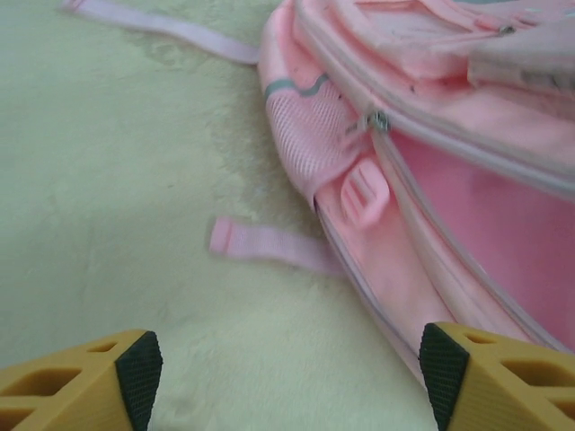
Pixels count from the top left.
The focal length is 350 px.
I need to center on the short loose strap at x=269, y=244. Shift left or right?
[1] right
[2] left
2
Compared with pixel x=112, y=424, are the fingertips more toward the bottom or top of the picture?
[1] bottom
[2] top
2
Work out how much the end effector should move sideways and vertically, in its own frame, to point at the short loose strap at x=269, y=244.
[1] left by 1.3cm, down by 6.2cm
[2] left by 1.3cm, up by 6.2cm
1
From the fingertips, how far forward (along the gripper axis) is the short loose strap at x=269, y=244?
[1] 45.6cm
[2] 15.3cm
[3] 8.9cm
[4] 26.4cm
2
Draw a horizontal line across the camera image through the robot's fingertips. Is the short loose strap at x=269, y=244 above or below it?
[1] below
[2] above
2
